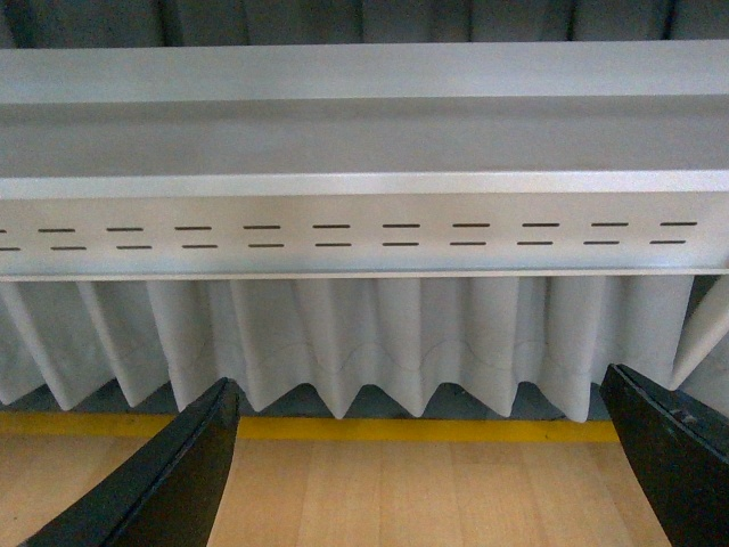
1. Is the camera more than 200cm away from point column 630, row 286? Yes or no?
No.
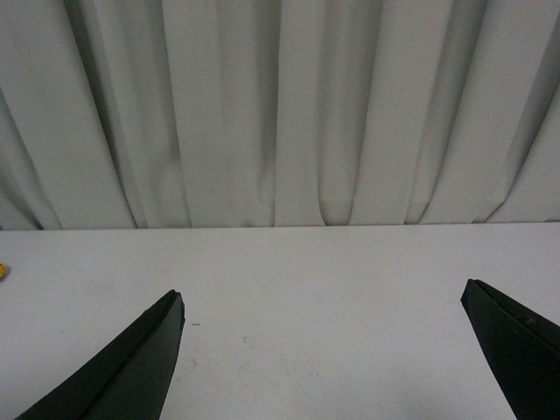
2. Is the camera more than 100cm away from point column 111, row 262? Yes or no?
No.
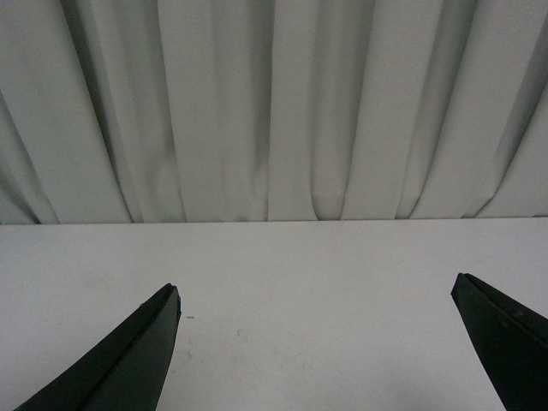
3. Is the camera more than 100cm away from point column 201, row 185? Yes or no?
No.
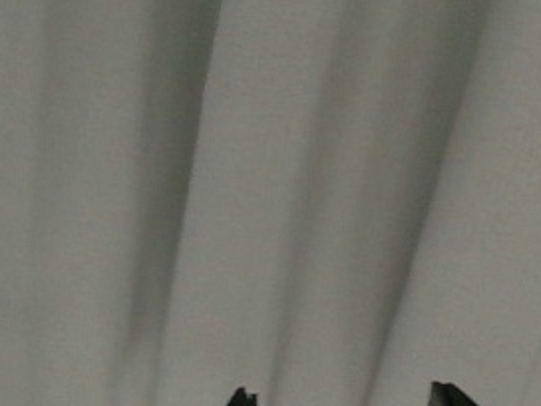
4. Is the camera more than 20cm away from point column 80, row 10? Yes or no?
Yes.
